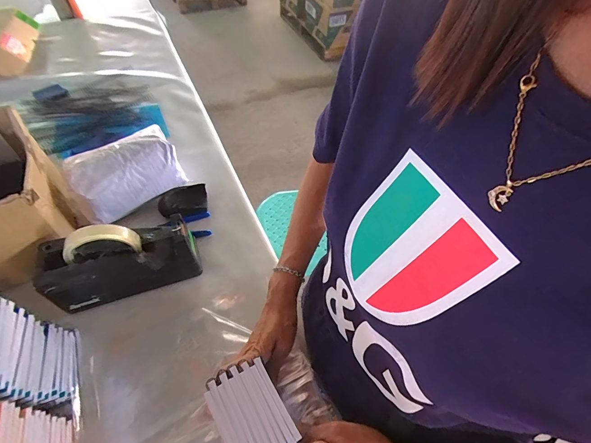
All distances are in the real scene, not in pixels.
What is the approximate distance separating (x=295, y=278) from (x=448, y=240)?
249mm

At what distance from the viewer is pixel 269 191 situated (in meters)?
1.73

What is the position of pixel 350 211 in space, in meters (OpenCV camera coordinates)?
(0.046, -0.008, 0.264)

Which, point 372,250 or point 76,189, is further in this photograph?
point 76,189

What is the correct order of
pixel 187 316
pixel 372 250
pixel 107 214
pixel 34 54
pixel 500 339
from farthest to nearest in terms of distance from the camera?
pixel 34 54
pixel 107 214
pixel 187 316
pixel 372 250
pixel 500 339

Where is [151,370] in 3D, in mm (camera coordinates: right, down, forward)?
(-195, 202, 430)

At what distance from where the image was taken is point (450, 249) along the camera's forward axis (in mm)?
204

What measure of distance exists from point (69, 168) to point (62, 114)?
0.30 m

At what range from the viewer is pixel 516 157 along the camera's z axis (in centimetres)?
16.1

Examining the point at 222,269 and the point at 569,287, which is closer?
the point at 569,287

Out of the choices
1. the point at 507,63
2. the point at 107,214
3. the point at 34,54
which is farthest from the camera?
the point at 34,54

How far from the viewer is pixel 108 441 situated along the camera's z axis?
14.95 inches

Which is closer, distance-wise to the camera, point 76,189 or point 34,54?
point 76,189

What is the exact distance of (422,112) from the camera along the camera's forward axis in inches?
7.56

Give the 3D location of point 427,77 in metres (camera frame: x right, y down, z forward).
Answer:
(0.075, -0.082, 0.181)

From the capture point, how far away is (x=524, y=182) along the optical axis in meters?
0.16

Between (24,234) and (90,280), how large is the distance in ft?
0.36

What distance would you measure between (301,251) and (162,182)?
306 millimetres

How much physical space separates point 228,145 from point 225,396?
1660 mm

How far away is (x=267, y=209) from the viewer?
3.041ft

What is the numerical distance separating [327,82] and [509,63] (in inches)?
87.59

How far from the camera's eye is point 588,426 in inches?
6.81

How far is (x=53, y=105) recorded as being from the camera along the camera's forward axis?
2.433ft
